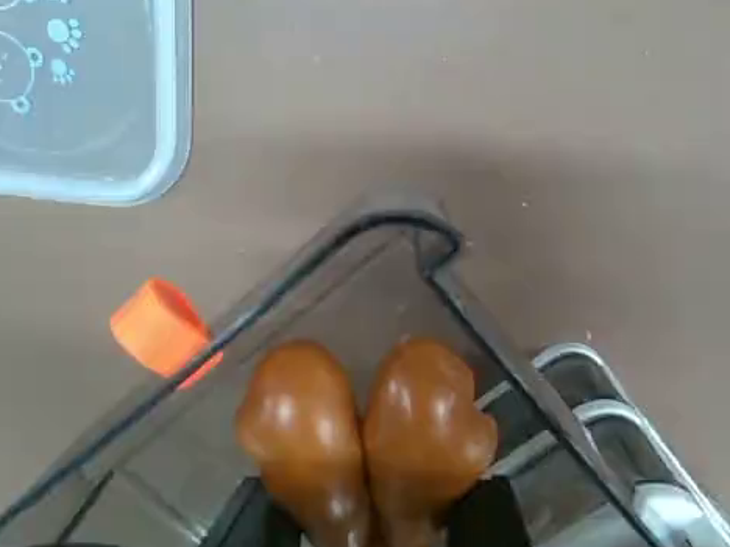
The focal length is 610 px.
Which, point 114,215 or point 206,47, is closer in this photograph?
point 206,47

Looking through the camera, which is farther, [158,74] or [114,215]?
[114,215]

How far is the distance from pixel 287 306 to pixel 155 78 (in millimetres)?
102

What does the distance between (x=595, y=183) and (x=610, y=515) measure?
130 millimetres

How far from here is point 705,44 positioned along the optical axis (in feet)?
0.721

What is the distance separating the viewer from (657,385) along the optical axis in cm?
27.2

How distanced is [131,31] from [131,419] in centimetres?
16.7

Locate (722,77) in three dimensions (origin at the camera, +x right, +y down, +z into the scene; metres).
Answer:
(0.137, -0.075, 0.224)

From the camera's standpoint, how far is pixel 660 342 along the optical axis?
26.4 centimetres

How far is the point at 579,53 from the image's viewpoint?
22.4 centimetres

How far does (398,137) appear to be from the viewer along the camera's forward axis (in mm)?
238

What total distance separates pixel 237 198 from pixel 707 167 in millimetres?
190

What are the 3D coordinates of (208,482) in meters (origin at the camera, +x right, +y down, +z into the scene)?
(-0.078, 0.105, 0.302)

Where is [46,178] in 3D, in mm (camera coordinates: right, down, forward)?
(-124, -37, 249)

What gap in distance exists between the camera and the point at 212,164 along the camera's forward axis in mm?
246

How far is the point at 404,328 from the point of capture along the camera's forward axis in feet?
0.876

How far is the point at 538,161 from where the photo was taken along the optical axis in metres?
0.238

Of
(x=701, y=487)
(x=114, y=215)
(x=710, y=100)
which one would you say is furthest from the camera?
(x=701, y=487)

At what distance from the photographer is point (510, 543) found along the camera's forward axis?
10.5 centimetres

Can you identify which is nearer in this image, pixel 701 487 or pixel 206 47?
pixel 206 47

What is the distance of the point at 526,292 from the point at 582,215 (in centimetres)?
4.0

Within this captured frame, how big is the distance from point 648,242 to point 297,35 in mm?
163

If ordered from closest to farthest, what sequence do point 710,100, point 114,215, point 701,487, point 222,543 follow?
point 222,543
point 710,100
point 114,215
point 701,487
